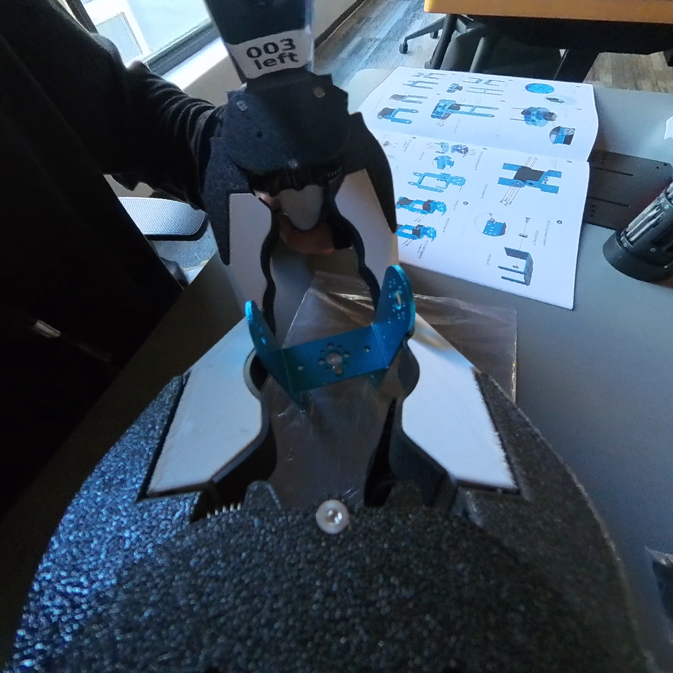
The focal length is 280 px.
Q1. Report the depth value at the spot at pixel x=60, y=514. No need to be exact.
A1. 18 cm

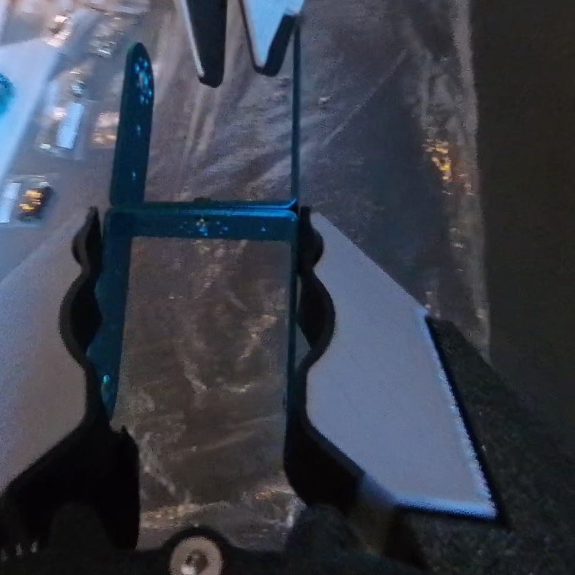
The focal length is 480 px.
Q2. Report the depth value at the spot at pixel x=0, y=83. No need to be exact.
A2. 35 cm

